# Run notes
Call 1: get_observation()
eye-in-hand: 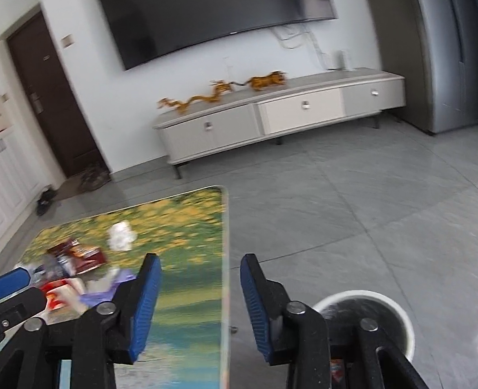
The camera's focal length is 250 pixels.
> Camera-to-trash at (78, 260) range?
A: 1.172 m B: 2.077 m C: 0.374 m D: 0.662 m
C
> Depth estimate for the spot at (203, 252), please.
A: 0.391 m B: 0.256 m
A
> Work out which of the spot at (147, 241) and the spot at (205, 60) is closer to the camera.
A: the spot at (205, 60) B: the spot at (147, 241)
B
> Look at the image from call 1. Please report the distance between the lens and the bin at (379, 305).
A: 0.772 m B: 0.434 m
B
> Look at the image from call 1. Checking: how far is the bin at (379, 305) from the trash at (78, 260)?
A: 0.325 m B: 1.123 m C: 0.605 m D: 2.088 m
C
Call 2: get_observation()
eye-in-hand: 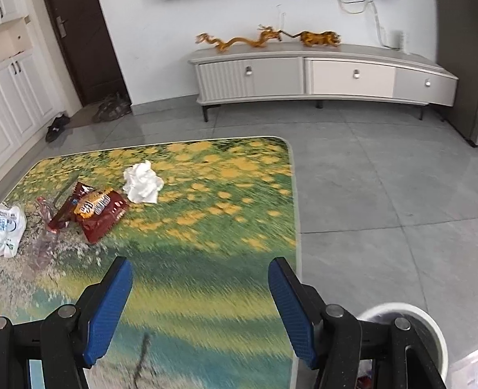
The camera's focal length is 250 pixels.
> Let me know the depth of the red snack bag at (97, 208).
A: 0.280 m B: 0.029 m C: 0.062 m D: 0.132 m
A
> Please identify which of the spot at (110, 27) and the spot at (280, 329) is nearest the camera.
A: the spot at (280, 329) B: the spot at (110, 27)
A
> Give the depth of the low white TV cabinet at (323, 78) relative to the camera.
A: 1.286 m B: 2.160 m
A
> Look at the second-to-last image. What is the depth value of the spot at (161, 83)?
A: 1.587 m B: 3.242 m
A
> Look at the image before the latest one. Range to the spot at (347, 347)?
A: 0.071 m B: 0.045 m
A
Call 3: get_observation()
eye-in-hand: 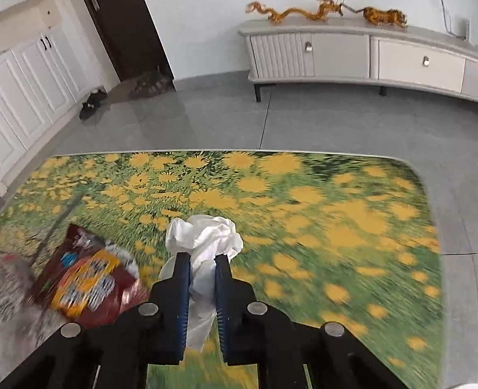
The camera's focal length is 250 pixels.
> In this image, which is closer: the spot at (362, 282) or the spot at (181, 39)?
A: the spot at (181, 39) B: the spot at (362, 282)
B
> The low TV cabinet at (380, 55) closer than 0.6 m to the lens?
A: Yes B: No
B
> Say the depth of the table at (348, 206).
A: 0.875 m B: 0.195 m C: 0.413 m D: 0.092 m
B
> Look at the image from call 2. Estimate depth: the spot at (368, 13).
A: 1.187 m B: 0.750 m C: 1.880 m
A
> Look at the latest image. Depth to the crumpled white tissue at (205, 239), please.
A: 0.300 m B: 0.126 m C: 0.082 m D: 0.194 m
B
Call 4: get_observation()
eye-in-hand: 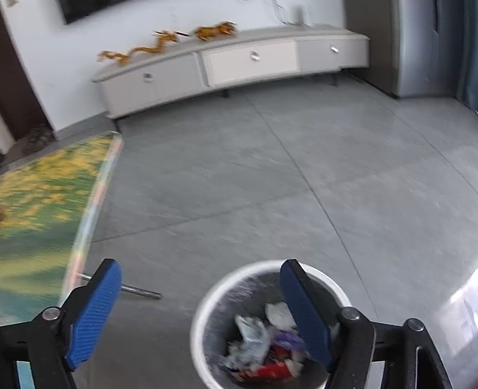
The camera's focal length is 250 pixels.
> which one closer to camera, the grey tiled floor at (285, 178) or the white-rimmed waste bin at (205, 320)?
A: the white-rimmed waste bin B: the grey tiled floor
A
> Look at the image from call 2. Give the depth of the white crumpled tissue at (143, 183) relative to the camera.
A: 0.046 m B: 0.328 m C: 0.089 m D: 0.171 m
B
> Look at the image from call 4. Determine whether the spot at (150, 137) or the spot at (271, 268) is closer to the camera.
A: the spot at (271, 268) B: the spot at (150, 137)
A
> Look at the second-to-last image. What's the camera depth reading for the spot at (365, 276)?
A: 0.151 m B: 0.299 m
A
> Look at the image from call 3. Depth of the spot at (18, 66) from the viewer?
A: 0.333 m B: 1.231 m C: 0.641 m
B
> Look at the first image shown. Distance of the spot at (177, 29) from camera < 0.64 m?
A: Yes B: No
B
